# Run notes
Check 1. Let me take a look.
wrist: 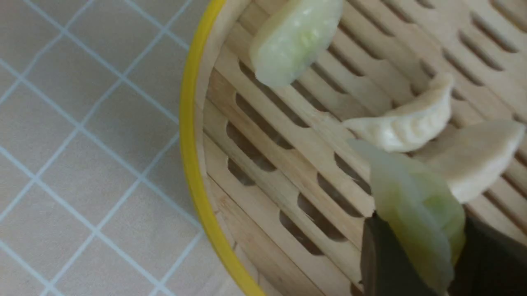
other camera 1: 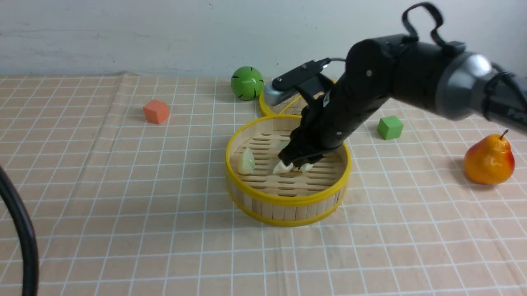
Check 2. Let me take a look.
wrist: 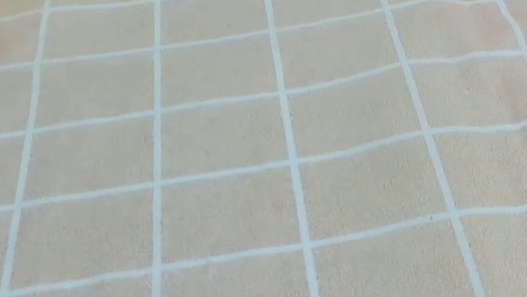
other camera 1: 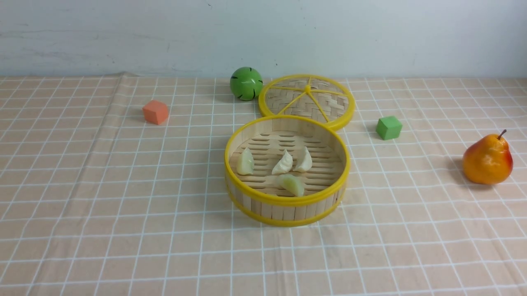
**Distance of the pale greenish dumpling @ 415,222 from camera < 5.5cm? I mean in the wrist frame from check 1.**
no

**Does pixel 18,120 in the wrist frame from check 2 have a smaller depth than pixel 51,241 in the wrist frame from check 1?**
no

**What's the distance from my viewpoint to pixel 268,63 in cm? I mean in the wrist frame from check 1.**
about 19cm

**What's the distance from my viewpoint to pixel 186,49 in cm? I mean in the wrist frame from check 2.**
about 38cm

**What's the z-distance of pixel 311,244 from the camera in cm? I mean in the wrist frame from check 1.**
about 19cm

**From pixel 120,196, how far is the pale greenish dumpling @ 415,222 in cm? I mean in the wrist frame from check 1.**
about 18cm

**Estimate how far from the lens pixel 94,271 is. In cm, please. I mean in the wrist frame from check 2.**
about 30cm

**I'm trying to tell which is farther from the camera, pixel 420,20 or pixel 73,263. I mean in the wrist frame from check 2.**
pixel 420,20

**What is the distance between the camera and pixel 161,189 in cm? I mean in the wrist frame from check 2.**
about 32cm

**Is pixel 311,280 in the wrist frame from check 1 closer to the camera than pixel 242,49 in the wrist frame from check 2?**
yes

